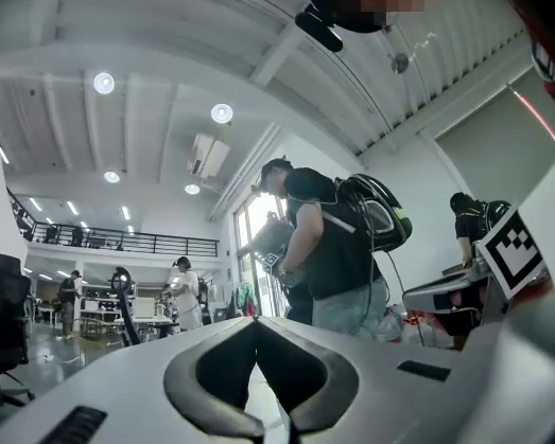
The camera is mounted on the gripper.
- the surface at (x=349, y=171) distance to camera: 2.426 m.
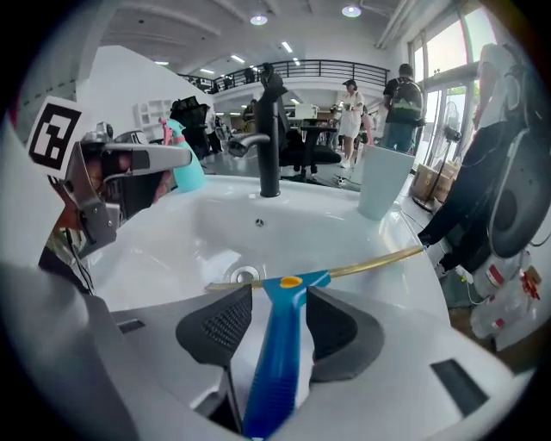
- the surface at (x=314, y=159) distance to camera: 0.915 m.
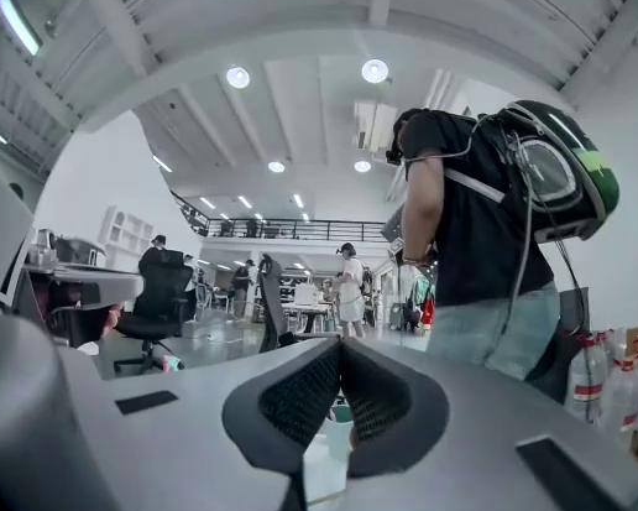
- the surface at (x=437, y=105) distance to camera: 2.929 m.
